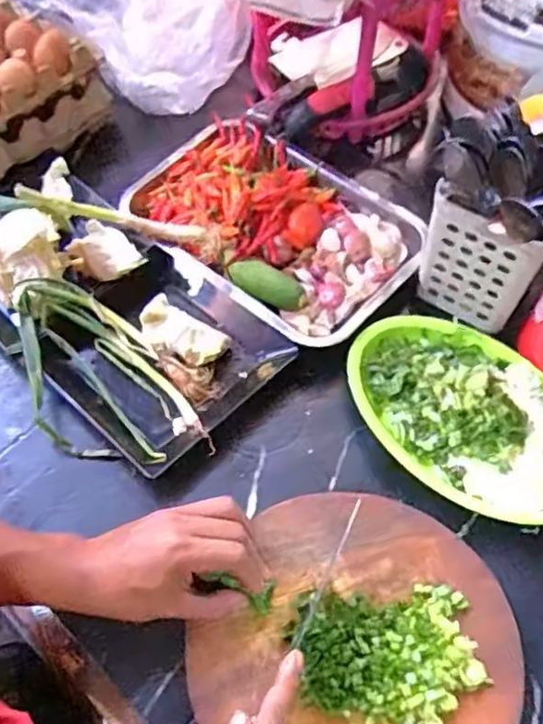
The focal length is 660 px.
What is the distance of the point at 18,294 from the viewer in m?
0.668

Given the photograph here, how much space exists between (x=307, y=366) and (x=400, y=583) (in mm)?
221

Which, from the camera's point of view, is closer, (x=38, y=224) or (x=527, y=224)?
(x=527, y=224)

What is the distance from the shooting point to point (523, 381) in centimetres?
61.4

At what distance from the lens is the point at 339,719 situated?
466mm

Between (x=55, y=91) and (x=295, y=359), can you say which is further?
(x=55, y=91)

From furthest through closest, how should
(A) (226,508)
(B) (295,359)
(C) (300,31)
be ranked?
1. (C) (300,31)
2. (B) (295,359)
3. (A) (226,508)

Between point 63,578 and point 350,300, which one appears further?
point 350,300

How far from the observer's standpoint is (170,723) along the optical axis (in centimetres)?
47.8

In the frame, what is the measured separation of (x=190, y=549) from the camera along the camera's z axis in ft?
1.528

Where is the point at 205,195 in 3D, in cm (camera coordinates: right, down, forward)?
(-7.0, -16.9, 71.4)

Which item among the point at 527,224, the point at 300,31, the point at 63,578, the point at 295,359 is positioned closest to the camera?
the point at 63,578

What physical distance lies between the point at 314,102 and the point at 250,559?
1.752 feet

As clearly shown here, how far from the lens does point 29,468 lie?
23.73 inches

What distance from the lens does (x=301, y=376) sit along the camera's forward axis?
63.8 centimetres

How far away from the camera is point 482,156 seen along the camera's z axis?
0.585 m

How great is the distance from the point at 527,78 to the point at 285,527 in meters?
0.548

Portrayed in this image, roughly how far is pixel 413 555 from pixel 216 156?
47.5cm

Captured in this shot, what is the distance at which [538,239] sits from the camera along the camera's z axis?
22.59 inches

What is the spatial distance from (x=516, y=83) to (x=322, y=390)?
16.14 inches

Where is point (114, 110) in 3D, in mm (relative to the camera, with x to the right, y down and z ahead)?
(-193, -299, 839)

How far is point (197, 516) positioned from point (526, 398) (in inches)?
12.43

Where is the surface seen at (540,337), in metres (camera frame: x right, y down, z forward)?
(0.248, -0.019, 0.629)
